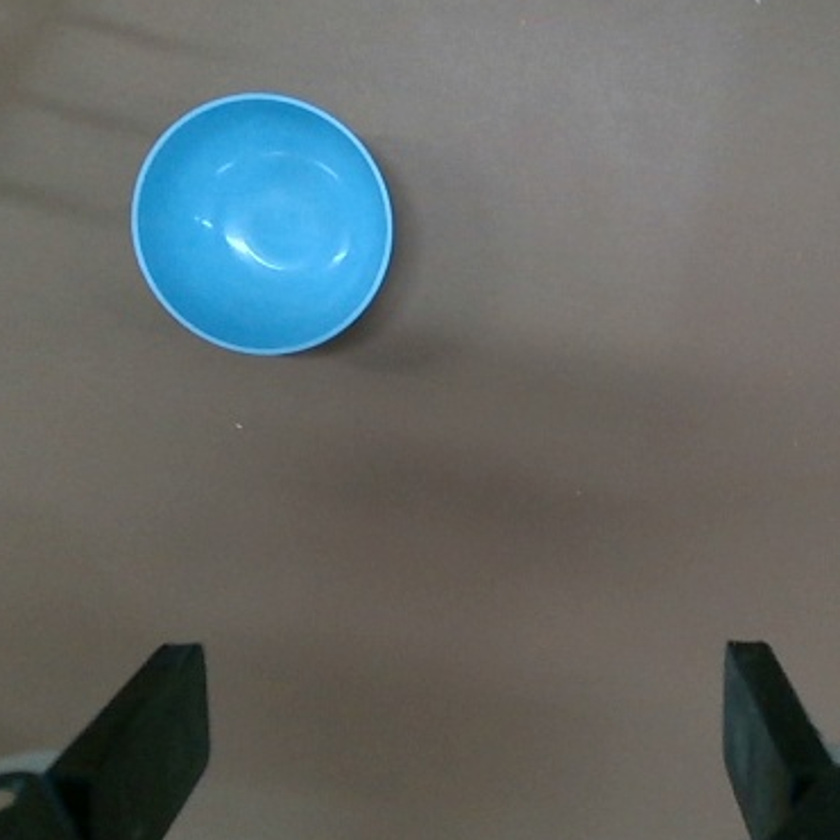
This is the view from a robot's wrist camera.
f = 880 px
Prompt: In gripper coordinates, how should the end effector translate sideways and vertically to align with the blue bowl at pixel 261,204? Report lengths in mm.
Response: 138 millimetres left, then 103 millimetres up

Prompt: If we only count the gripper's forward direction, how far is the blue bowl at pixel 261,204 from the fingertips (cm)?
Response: 33.8 centimetres

